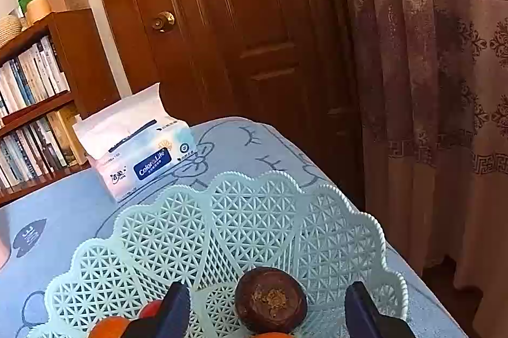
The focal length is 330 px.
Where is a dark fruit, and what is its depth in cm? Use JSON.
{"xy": [269, 299], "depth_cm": 18.0}
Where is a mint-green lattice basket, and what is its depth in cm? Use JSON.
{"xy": [200, 240], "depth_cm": 24.4}
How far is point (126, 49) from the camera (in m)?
0.995
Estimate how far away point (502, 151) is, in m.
0.604
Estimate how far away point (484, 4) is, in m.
0.445
